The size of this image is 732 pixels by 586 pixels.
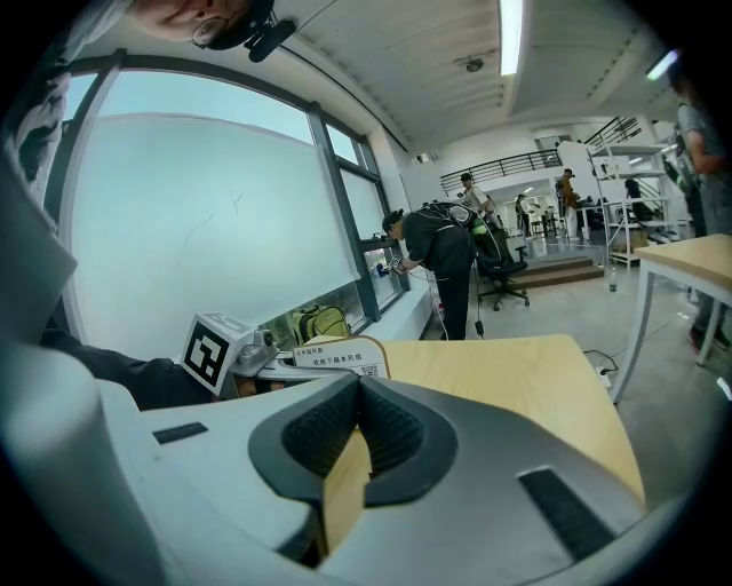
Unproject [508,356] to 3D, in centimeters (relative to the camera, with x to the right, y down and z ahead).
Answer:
(23.5, 10.2, 21.8)

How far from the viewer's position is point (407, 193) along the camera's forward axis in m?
1.88

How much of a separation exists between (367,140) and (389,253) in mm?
1592

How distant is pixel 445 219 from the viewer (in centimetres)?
114.8

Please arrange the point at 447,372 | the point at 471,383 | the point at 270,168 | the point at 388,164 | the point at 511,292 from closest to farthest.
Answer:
the point at 471,383 < the point at 447,372 < the point at 270,168 < the point at 511,292 < the point at 388,164

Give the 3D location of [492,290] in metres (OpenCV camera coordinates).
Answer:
(1.819, -0.038, 2.066)

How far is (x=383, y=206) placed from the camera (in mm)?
2012

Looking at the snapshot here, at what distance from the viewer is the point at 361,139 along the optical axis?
74.12 inches

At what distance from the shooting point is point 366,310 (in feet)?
4.80

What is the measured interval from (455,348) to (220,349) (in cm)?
34.2

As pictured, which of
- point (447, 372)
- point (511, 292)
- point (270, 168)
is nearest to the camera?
point (447, 372)

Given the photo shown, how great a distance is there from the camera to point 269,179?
0.88 metres

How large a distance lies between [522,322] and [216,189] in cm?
244.6

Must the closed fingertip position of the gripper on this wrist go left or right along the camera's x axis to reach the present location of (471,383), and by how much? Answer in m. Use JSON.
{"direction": "right", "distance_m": 0.164}

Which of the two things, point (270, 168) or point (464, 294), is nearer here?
point (270, 168)

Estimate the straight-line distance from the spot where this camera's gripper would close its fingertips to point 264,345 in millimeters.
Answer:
141

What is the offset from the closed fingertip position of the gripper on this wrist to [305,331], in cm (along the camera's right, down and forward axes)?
(-24.9, 12.5, 66.4)

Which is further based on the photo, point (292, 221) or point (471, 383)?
point (292, 221)

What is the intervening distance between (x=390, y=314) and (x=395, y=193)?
1468 mm

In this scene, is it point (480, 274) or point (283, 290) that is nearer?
point (283, 290)

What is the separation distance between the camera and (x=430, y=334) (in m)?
1.62

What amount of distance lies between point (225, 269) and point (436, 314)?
6.636 feet

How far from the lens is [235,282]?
70.5 cm

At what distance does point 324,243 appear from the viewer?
1.21 metres

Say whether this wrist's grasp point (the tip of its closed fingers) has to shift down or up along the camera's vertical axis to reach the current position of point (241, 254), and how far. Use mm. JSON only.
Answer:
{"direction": "up", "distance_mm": 240}

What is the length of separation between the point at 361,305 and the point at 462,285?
33.08 inches

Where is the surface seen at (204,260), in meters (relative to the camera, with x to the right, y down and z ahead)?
(-0.685, -0.142, 0.595)
